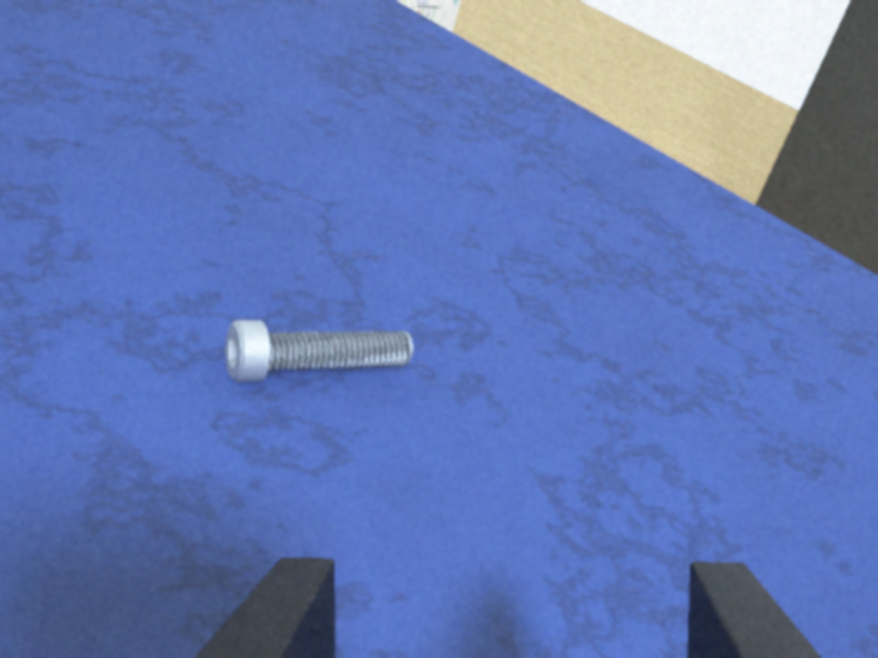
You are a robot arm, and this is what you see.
How far left/right must the TCP travel to sit in line with the bolt? Roughly is fine. Should be 5 centimetres left.
Give the two-axis move, ignoring depth, that centers the gripper on the spot at [207, 335]. Roughly is fine. Move 8 centimetres left and 2 centimetres up to align with the spot at [207, 335].
How far are you from the spot at [514, 479]? Measure from the fingertips. Roughly is fine. 12 centimetres in a straight line.
